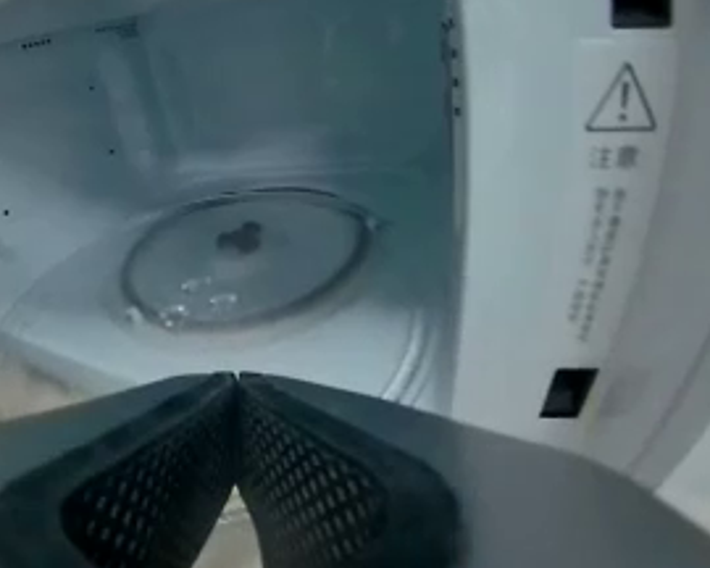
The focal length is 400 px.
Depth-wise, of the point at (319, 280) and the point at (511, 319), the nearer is the point at (511, 319).
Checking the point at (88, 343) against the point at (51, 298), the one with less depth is the point at (88, 343).
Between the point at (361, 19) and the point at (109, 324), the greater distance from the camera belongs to the point at (361, 19).
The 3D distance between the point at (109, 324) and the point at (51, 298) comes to 6.8 cm.
